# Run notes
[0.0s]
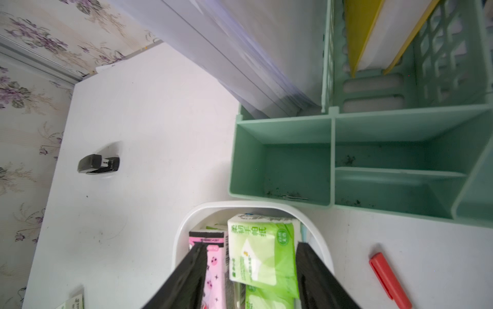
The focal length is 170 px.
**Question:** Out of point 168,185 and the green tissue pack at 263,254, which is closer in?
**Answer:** green tissue pack at 263,254

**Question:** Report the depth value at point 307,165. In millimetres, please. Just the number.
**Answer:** 205

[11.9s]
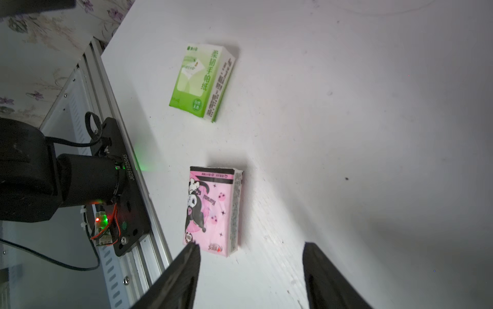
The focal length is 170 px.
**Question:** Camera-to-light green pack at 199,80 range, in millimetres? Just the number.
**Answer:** 180

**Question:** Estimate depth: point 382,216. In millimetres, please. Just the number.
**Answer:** 126

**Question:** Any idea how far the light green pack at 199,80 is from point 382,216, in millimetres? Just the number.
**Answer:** 194

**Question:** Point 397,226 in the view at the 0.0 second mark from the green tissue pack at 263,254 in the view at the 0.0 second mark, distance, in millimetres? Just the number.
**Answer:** 131

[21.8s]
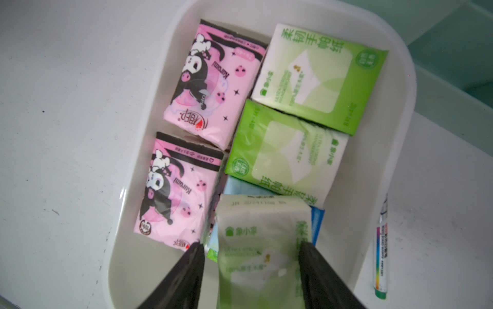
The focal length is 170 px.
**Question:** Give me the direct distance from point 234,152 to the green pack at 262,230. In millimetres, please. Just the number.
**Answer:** 51

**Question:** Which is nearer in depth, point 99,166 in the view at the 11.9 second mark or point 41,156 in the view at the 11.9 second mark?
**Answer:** point 41,156 in the view at the 11.9 second mark

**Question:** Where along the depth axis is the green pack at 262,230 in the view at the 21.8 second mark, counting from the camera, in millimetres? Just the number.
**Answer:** 83

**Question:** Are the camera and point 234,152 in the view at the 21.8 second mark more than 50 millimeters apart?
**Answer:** Yep.

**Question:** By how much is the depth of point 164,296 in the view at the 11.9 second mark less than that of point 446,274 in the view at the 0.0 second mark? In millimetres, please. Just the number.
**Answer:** 83

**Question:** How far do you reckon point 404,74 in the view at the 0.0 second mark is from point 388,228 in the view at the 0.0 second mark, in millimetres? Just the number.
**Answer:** 150

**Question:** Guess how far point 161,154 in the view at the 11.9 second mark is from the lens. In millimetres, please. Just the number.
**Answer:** 233

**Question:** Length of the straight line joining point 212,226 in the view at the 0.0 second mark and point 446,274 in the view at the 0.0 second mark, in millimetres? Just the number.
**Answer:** 216

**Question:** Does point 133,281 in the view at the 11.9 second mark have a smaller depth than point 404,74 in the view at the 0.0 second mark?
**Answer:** Nope.

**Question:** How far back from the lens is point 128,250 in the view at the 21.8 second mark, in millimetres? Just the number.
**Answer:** 126

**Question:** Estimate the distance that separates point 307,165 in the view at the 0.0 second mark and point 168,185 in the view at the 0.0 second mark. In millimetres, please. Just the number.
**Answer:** 229

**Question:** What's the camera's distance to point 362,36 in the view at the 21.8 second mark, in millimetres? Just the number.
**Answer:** 107

